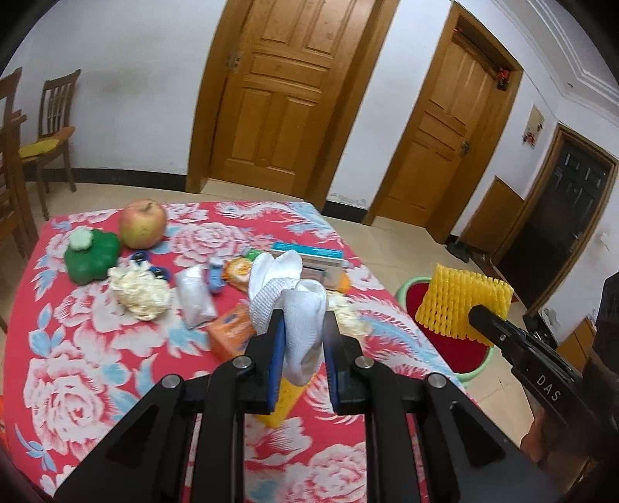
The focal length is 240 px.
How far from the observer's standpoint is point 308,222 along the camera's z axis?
461 mm

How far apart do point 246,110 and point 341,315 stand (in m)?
1.651

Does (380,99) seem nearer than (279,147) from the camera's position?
Yes

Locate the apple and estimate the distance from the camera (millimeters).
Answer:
(142,223), 244 millimeters

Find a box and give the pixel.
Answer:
[307, 257]

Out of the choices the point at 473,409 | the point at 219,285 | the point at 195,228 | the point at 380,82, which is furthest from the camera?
the point at 380,82

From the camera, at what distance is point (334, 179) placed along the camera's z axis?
1.566 m

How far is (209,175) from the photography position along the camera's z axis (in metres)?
1.664

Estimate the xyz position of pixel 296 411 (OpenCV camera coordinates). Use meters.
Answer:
(-0.009, 0.144, 0.187)

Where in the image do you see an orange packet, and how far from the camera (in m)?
(232,330), 0.189 m

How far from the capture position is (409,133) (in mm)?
1382

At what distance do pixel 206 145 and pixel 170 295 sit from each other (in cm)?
150.9

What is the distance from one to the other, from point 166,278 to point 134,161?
1.567 m

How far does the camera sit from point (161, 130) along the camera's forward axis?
115.1 cm

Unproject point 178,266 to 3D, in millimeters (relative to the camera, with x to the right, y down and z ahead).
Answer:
(-167, 13, 279)

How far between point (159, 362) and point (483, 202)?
8.307ft

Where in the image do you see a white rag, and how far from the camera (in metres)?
(297, 310), 0.116 metres

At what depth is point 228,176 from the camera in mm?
1689

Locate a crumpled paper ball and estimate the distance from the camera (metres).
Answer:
[139, 290], 0.191 metres

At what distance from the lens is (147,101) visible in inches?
39.11

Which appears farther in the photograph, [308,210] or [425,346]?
[308,210]

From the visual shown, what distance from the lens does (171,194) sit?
139.8 centimetres
